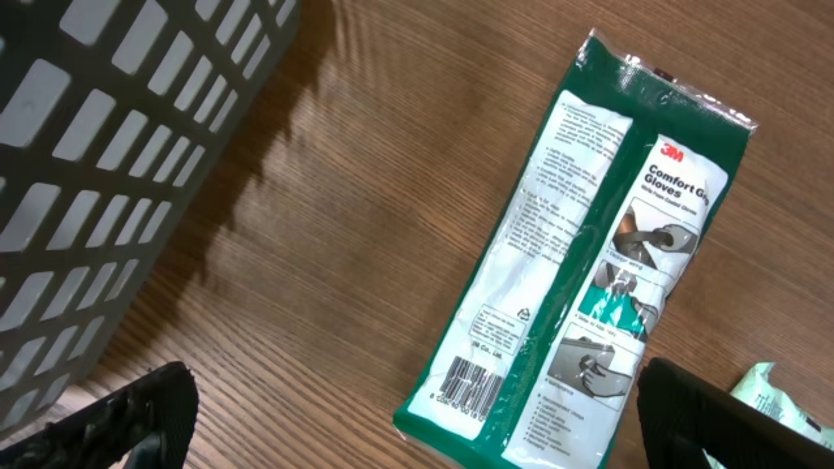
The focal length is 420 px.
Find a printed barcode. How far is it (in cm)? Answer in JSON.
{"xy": [471, 386], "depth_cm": 27.0}
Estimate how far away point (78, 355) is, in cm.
25.1
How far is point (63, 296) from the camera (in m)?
0.204
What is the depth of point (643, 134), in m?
0.286
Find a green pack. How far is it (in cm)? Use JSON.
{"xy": [514, 404], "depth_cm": 27.2}
